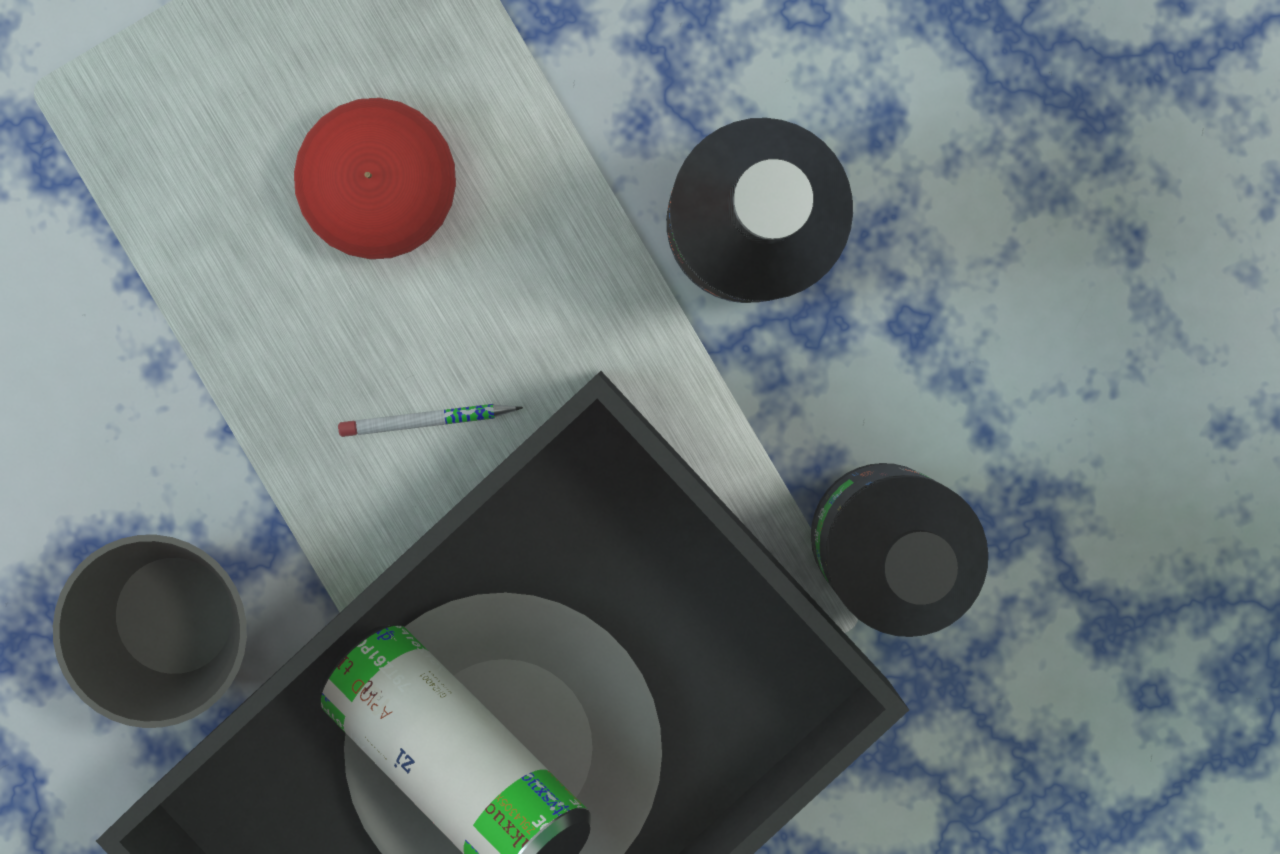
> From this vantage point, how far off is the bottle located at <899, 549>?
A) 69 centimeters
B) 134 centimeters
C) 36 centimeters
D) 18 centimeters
B
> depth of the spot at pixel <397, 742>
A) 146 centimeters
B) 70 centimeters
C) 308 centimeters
A
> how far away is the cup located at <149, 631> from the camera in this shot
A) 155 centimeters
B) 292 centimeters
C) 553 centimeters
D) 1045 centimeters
A
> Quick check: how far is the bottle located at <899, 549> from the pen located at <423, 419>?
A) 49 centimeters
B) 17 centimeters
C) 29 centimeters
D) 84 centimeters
C
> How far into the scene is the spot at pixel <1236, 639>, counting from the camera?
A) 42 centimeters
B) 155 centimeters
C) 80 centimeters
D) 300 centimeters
B
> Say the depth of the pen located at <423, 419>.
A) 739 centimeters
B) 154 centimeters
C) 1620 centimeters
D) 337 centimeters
B
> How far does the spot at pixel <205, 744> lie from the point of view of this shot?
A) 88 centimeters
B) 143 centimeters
B
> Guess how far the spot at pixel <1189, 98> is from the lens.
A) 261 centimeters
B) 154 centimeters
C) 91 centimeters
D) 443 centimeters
B
